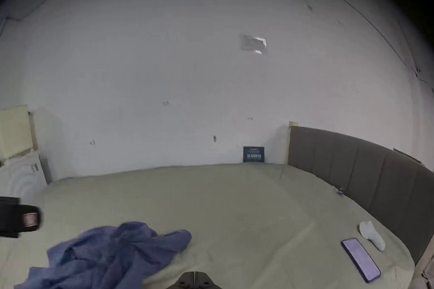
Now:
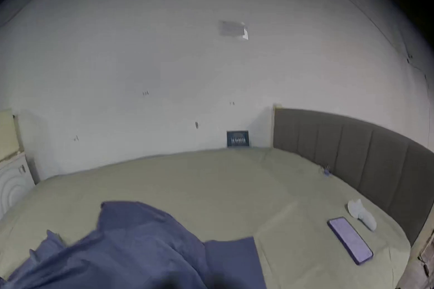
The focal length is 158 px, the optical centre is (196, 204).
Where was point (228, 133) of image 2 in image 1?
[244, 148]
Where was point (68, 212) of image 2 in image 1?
[84, 218]
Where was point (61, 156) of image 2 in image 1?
[76, 158]
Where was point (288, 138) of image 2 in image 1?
[303, 157]
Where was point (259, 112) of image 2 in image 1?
[276, 129]
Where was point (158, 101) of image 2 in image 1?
[178, 112]
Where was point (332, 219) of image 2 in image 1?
[346, 239]
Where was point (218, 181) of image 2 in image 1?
[238, 199]
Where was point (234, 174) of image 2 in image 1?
[253, 192]
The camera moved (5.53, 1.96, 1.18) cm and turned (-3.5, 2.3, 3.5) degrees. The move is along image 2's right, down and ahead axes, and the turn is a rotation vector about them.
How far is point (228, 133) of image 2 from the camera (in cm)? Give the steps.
In image 1: (244, 148)
Lens distortion: too large to triangulate
Depth ≈ 109.7 cm
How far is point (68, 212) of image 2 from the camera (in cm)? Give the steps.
In image 1: (84, 218)
Lens distortion: too large to triangulate
Depth ≈ 49.2 cm
